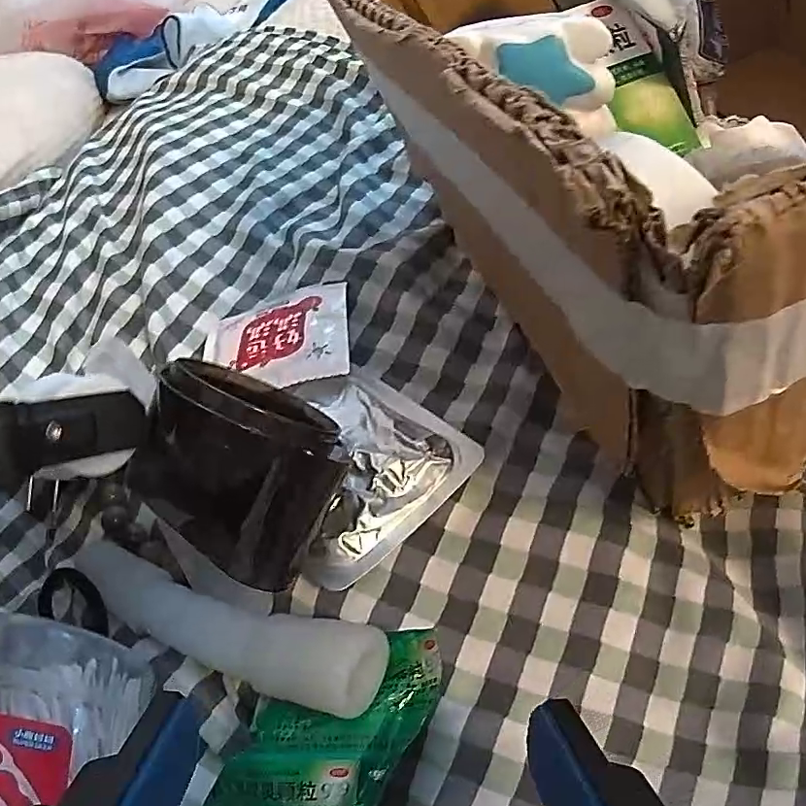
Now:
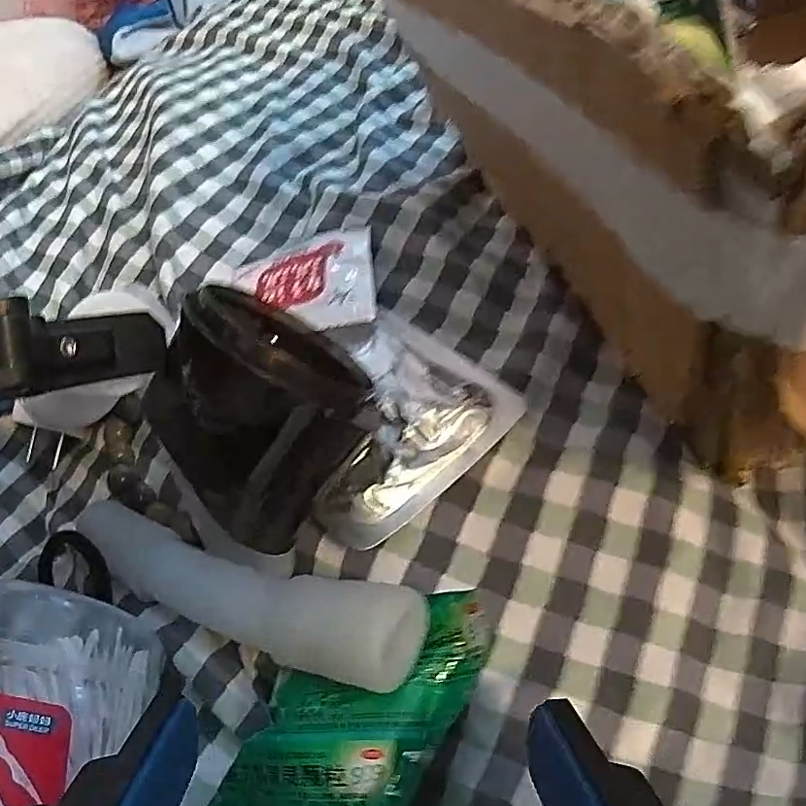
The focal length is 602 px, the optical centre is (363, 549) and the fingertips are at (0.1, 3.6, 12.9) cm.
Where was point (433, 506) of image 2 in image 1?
[399, 550]
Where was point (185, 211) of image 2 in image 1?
[175, 260]
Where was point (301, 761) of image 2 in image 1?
[277, 778]
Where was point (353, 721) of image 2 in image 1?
[323, 743]
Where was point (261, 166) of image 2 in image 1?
[248, 217]
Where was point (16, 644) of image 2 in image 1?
[19, 670]
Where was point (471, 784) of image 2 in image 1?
[429, 800]
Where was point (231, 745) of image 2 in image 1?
[215, 764]
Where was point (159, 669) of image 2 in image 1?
[150, 695]
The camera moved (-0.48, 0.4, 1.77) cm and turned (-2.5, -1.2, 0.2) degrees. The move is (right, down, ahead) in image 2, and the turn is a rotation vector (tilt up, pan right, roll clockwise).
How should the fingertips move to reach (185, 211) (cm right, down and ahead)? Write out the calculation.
Match in image 1: (175, 260)
Lens distortion: too large to triangulate
Depth ≈ 23.0 cm
Right of the camera ≈ -7.9 cm
Down from the camera ≈ -15.1 cm
Offset = (right, down, depth) - fingertips = (-7.9, -15.1, 23.0) - (0.1, 3.6, 12.9) = (-8.0, -18.7, 10.1) cm
Is that point where the fingertips would close? no
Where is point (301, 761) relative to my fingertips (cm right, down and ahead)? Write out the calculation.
Match in image 1: (277, 778)
Lens distortion: too large to triangulate
Depth ≈ 13.1 cm
Right of the camera ≈ -1.4 cm
Down from the camera ≈ 4.9 cm
Offset = (right, down, depth) - fingertips = (-1.4, 4.9, 13.1) - (0.1, 3.6, 12.9) = (-1.5, 1.3, 0.2) cm
Is that point where the fingertips would close? maybe
